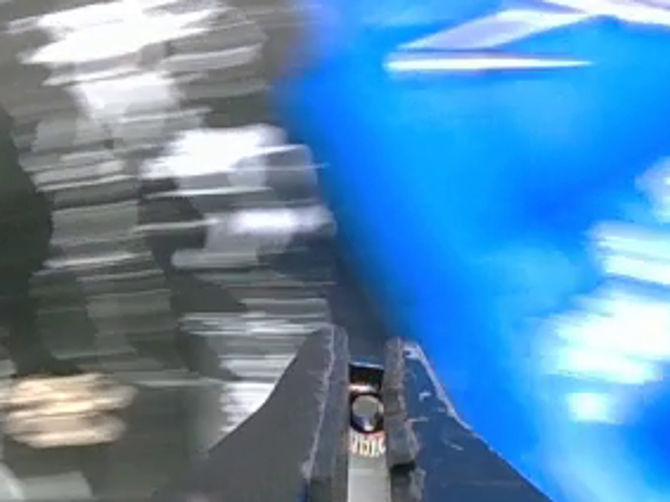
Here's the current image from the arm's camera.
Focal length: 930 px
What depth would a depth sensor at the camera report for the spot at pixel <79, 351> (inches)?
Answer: about 11.2 inches
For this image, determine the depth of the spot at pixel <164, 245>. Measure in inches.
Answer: about 11.7 inches
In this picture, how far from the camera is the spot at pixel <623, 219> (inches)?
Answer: about 12.8 inches
